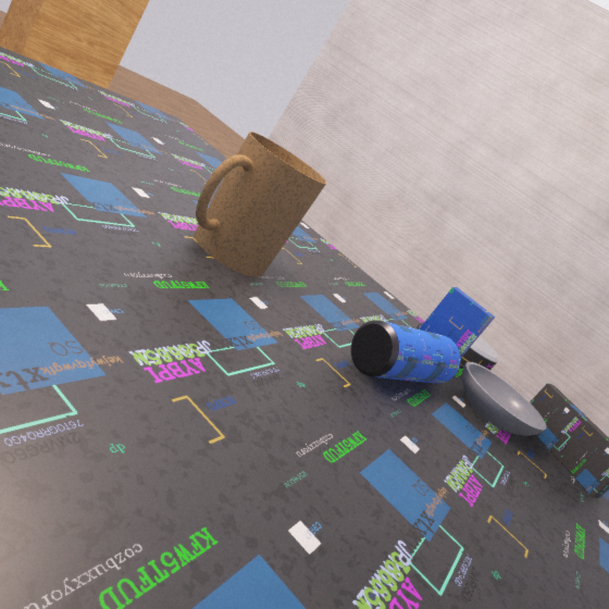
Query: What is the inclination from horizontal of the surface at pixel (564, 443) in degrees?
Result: 90
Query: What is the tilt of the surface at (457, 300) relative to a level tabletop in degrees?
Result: 89
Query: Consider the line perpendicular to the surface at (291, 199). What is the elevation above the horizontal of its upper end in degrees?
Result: 1
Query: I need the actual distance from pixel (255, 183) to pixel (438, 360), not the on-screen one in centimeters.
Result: 25.0
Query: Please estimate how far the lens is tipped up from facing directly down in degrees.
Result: 72
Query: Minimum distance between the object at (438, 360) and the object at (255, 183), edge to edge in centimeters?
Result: 11.7
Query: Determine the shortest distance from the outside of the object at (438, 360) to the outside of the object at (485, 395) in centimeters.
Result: 3.2
